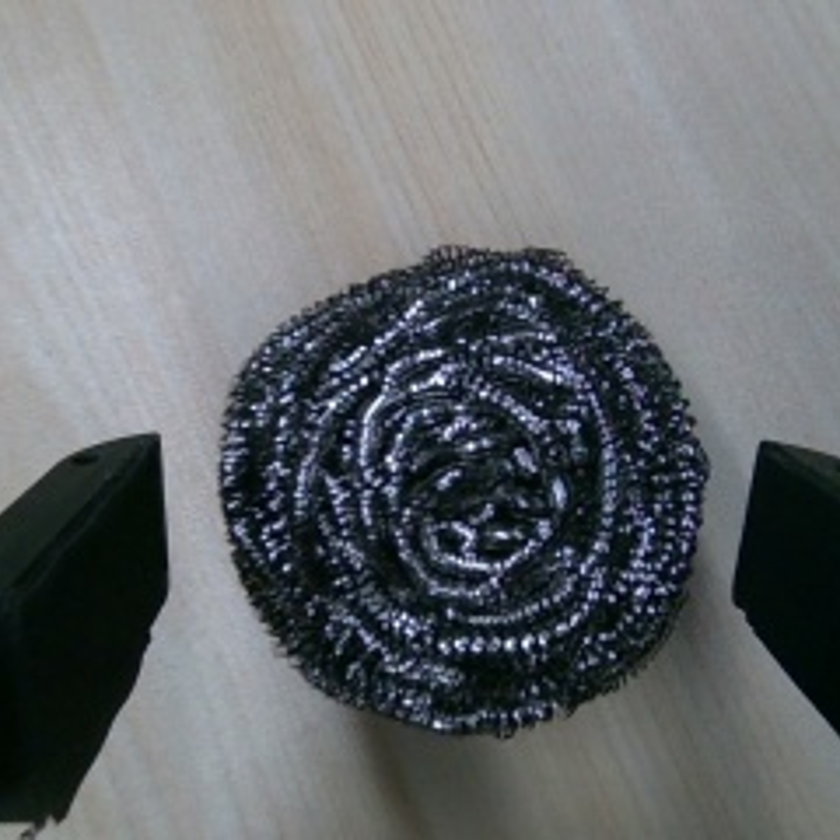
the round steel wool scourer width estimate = 5.5 cm
